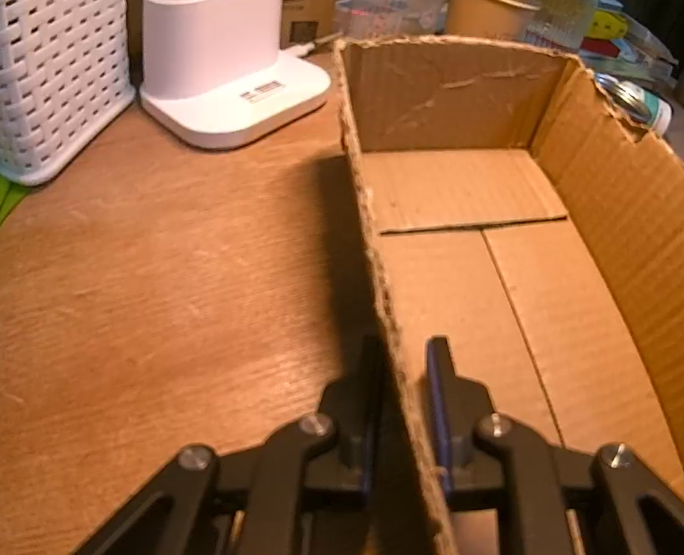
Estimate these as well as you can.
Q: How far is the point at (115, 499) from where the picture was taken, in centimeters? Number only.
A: 10
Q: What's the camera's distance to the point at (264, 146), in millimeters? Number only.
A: 197
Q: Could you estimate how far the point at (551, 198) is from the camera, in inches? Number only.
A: 7
